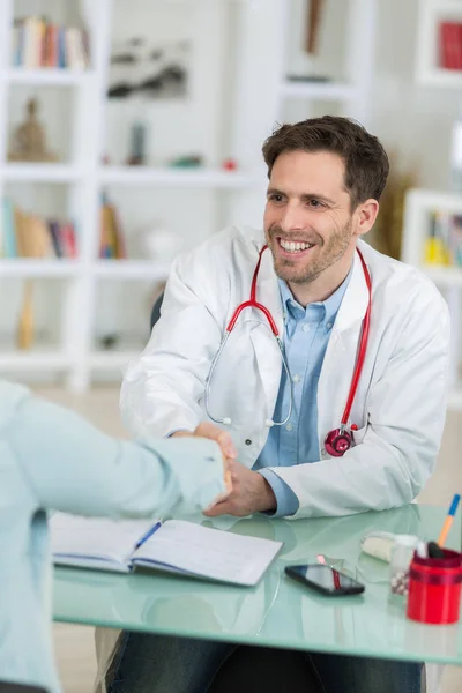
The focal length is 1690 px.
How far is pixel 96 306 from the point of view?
31.1ft

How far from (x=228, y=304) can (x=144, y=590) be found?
130cm

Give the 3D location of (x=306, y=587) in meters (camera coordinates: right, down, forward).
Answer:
(0.11, 0.35, 2.47)

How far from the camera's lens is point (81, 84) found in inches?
335

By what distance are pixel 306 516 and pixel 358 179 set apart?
868 mm

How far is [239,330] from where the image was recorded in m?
3.57

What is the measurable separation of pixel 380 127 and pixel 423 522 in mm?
6680

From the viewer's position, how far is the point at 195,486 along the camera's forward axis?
2.16 meters

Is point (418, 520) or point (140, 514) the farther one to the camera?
point (418, 520)

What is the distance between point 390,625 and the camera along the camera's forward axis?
2321 mm

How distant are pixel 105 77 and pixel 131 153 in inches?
20.3

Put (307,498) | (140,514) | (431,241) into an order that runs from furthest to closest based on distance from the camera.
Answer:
(431,241)
(307,498)
(140,514)

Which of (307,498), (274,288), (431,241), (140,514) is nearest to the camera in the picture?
(140,514)

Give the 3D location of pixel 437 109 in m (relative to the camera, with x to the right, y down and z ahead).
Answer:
(1.10, -1.26, 9.00)

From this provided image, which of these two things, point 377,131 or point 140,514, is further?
point 377,131

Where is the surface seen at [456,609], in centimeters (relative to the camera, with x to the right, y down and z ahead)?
(31, 36, 234)

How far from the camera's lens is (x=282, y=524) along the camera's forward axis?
2950 mm

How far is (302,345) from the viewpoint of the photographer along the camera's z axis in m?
3.52

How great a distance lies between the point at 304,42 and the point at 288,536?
7046 millimetres

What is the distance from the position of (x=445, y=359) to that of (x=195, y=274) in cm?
58

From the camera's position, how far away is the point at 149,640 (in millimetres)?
2838

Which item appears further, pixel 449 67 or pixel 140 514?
pixel 449 67

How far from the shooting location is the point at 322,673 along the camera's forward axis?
115 inches
